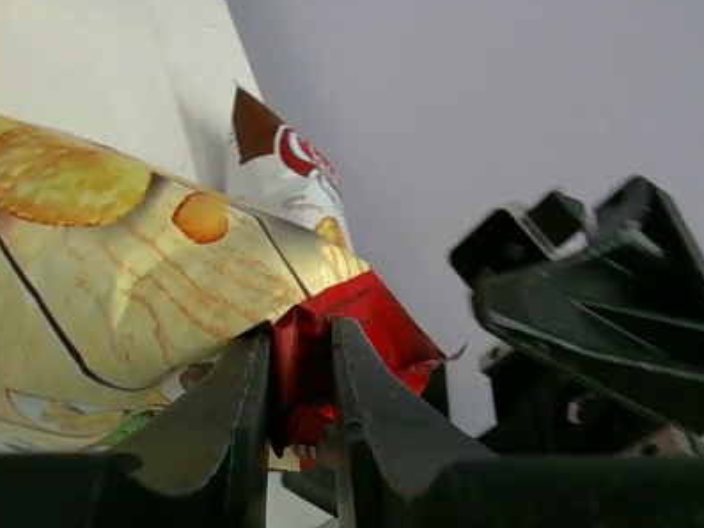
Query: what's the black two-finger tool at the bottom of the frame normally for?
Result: It's a gripper, used for grasping and holding objects.
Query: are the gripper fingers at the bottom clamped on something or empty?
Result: clamped on a bag's red end
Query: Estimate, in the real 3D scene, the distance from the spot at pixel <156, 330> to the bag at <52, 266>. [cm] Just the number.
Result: 2.9
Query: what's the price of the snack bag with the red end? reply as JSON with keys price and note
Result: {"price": null, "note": "can't tell from the photo, no price is visible"}
